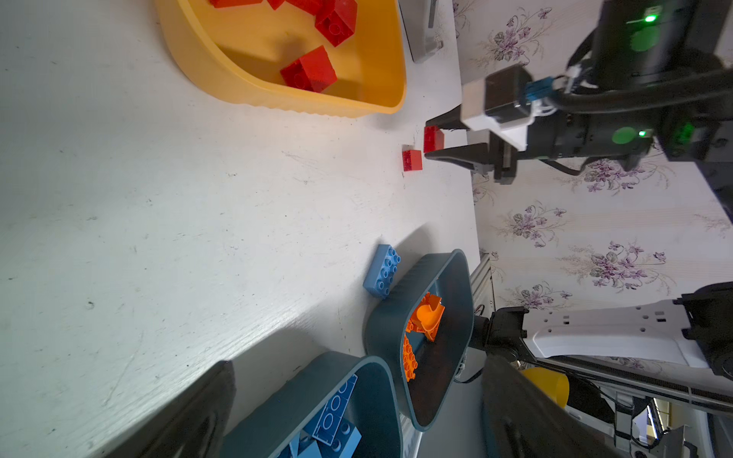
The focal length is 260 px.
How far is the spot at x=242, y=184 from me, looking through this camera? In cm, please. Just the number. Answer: 22.4
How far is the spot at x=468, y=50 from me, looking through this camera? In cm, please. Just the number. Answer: 70.4
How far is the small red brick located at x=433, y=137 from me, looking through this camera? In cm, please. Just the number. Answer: 31.7
